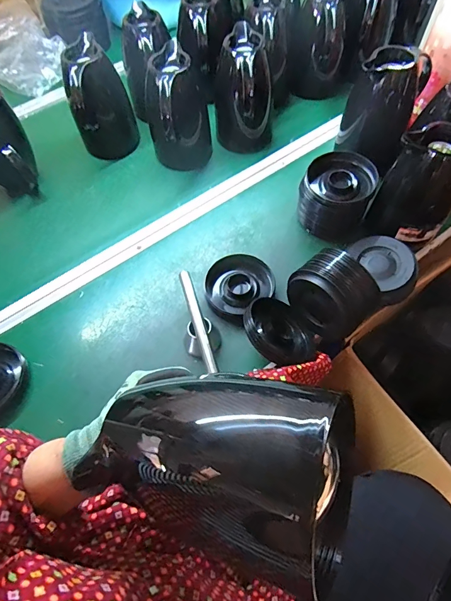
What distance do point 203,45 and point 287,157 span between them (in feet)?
0.952

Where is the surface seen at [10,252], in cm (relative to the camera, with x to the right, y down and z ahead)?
(-44.1, -9.9, 74.5)

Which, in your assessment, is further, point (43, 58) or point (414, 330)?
point (43, 58)

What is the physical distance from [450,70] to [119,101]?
67.3cm

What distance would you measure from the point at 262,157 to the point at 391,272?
401mm

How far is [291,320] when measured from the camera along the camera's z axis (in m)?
0.581

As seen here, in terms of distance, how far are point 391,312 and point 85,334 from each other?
0.618 meters

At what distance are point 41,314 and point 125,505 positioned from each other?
39.8 cm

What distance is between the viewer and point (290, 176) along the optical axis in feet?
2.568

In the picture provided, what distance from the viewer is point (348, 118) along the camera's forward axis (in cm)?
73.0

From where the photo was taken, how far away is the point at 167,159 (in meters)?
0.816

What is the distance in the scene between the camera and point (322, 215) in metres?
0.671

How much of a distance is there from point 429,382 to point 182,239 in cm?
56.9

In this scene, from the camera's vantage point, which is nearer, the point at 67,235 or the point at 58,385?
the point at 58,385

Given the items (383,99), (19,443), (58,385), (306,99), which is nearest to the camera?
(19,443)

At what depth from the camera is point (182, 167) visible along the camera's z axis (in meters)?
0.821

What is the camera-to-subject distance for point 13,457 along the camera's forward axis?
0.310 metres

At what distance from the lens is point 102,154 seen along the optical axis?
82.5 centimetres

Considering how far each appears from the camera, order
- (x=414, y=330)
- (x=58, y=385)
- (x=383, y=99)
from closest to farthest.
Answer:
(x=58, y=385)
(x=383, y=99)
(x=414, y=330)

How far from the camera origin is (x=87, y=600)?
0.797 ft

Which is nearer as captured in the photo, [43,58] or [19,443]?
[19,443]

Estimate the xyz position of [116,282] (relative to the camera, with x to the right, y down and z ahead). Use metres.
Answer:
(-0.204, -0.034, 0.683)

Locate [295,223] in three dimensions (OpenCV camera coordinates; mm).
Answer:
(138, -150, 715)
